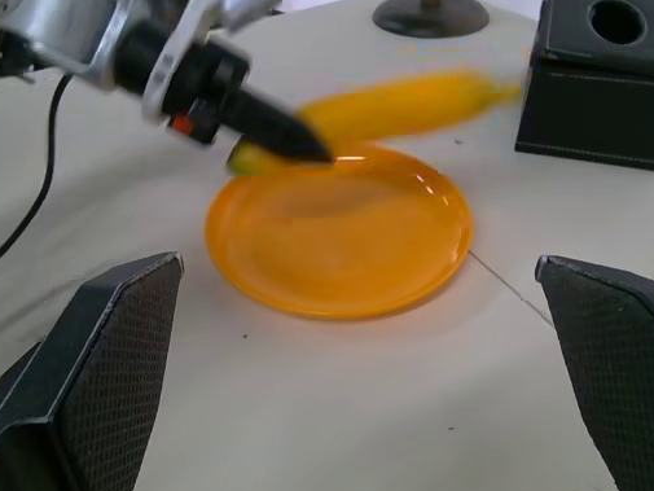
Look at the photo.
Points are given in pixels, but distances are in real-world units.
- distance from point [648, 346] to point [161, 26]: 0.290 m
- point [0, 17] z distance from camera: 0.260 m
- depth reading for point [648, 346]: 0.073 m
